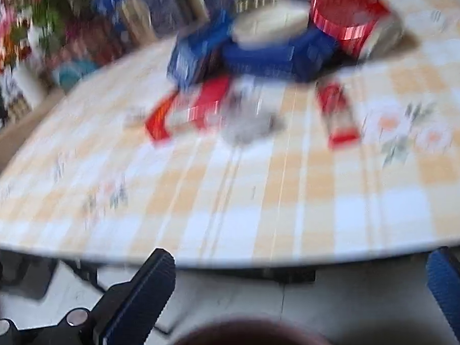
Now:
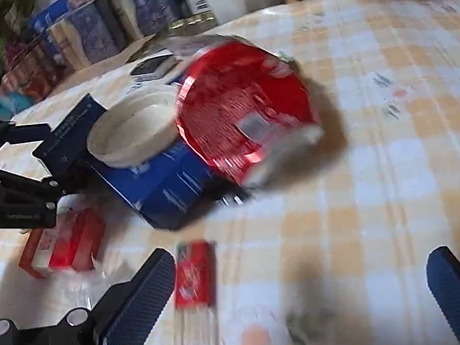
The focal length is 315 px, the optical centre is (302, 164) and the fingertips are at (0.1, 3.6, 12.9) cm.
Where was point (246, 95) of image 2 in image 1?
[355, 5]
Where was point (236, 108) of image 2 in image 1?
[350, 11]
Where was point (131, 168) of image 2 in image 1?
[269, 47]
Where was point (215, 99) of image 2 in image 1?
[337, 3]
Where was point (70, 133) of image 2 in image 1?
[210, 29]
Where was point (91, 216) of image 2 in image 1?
[225, 85]
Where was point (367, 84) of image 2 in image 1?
[424, 17]
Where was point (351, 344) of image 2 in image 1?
[453, 118]
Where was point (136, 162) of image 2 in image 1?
[274, 43]
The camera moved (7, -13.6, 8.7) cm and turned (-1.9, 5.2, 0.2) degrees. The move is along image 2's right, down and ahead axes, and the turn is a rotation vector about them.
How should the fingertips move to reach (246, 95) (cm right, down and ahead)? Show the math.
In image 1: (355, 5)
Lens distortion: too large to triangulate
Depth by eye ≈ 22.1 cm
Right of the camera ≈ -4.1 cm
Down from the camera ≈ -5.0 cm
Offset = (right, down, depth) - fingertips = (-4.1, -5.0, 22.1) - (0.1, 3.6, 12.9) = (-4.2, -8.6, 9.2) cm
Would the fingertips close on that exact spot? no
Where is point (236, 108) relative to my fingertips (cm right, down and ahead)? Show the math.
In image 1: (350, 11)
Lens distortion: too large to triangulate
Depth by eye ≈ 21.7 cm
Right of the camera ≈ -4.7 cm
Down from the camera ≈ -4.0 cm
Offset = (right, down, depth) - fingertips = (-4.7, -4.0, 21.7) - (0.1, 3.6, 12.9) = (-4.8, -7.6, 8.8) cm
Would the fingertips close on that exact spot? no
